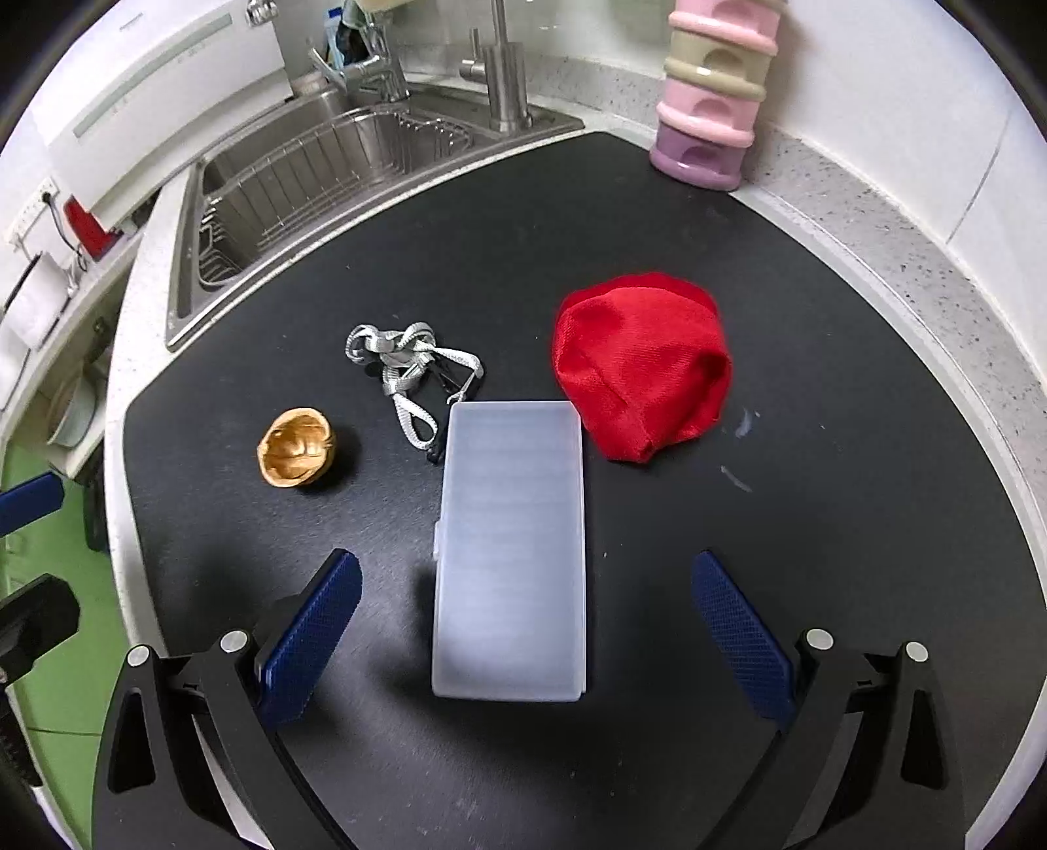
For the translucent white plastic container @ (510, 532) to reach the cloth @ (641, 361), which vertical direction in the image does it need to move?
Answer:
up
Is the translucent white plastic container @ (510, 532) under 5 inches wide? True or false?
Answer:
True
